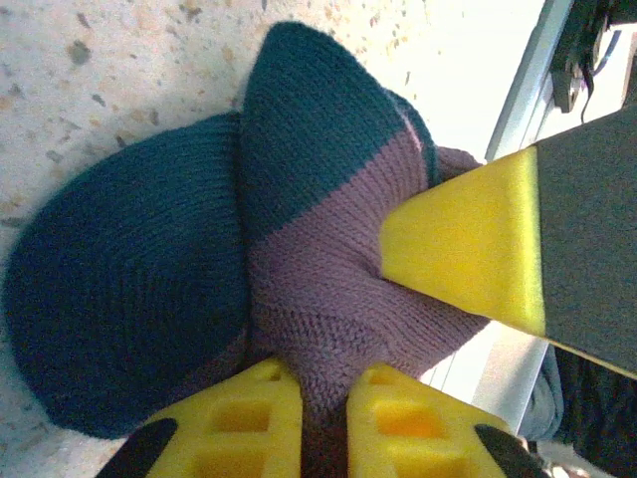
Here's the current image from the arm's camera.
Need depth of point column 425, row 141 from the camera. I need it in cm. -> 7.7cm, roughly.
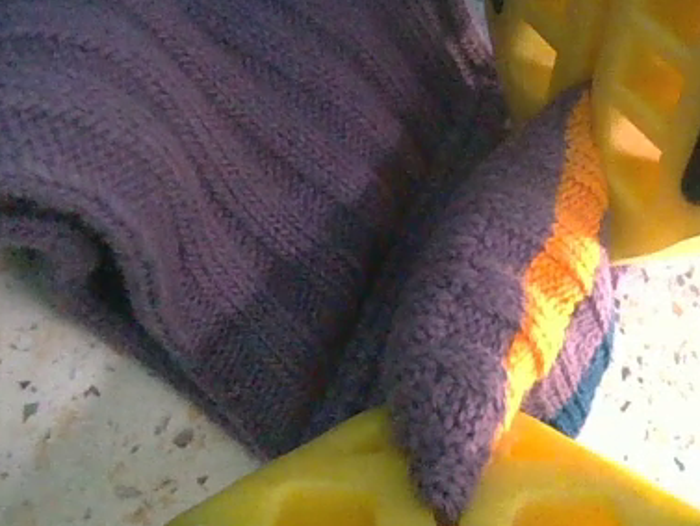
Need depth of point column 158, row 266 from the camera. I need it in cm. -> 8.9cm, roughly.
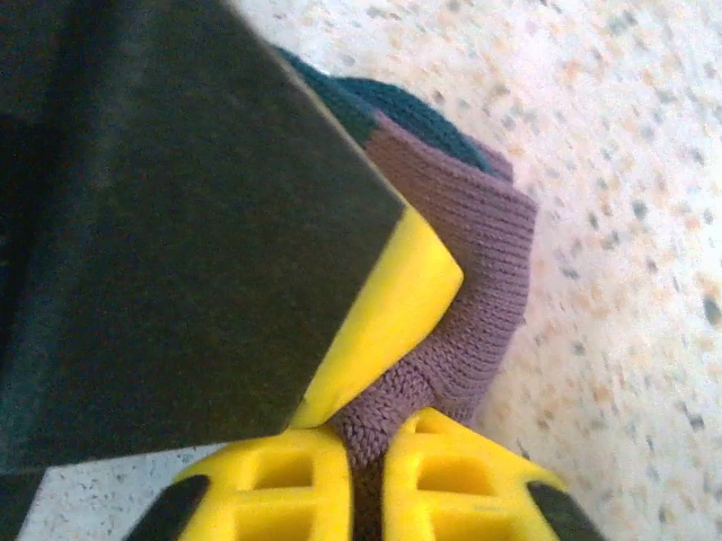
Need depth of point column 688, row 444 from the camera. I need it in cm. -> 9.0cm, roughly.
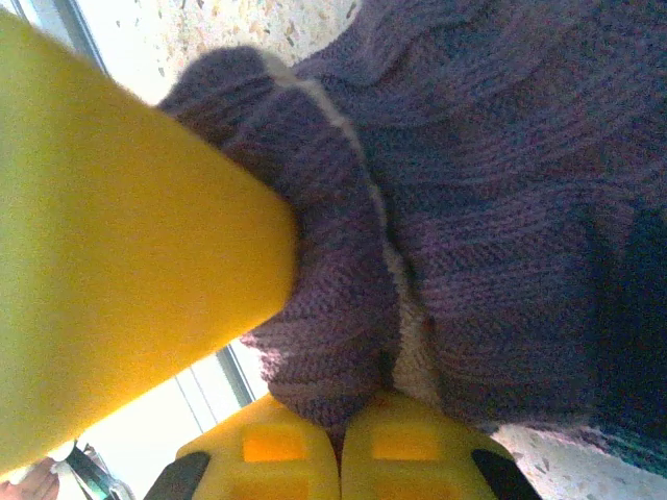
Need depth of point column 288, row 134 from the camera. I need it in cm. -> 6.1cm, roughly.
